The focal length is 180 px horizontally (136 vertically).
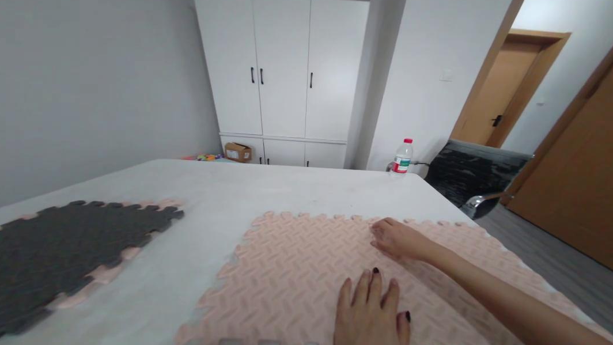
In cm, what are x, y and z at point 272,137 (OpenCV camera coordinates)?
(-28.9, -41.2, 161.4)

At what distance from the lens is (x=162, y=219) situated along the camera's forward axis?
49.8cm

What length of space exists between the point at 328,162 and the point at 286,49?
1171 millimetres

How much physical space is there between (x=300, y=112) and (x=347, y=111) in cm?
38.2

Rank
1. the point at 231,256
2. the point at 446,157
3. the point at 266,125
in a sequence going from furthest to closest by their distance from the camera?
1. the point at 266,125
2. the point at 446,157
3. the point at 231,256

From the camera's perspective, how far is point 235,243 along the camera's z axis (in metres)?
0.42

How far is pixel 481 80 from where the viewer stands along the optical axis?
38.81 inches

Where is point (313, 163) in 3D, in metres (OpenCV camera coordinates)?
(0.071, -0.126, 1.718)

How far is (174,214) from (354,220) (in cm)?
45.6

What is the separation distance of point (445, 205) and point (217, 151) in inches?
70.74

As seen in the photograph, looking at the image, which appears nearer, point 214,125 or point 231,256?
point 231,256

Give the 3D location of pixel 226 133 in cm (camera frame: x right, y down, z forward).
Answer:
(-68.3, -46.5, 164.8)

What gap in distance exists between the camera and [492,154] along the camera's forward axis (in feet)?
3.02

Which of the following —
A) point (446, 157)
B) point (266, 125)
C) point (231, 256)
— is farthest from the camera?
point (266, 125)

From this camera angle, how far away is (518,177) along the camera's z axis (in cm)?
153.1

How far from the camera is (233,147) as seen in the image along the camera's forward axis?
156.2 centimetres

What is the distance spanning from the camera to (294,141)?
162.5 cm

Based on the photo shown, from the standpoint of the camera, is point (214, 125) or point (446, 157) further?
point (214, 125)

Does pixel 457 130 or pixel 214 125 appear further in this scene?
pixel 214 125

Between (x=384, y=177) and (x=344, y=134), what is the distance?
0.88 meters

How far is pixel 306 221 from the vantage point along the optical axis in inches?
18.86

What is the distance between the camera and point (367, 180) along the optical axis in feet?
2.38

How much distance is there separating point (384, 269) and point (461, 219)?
0.33m
